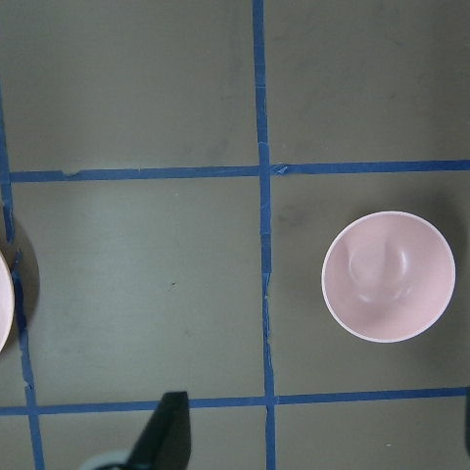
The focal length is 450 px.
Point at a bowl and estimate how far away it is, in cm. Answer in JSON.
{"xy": [389, 276], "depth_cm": 45.2}
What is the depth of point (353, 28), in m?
0.415
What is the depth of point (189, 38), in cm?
41.0
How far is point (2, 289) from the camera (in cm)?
42.9
